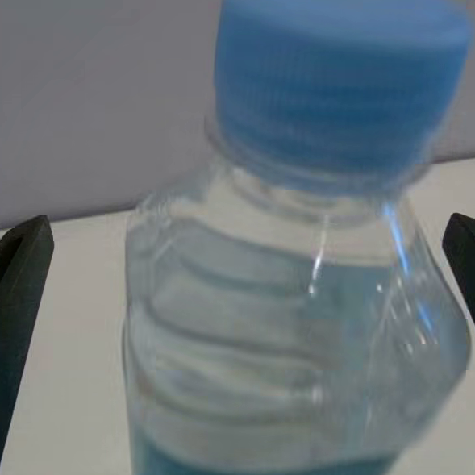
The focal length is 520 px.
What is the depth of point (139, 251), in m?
0.295
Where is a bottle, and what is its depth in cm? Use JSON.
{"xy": [295, 335], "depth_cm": 25.3}
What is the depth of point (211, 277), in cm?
28.2
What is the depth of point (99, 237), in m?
0.302
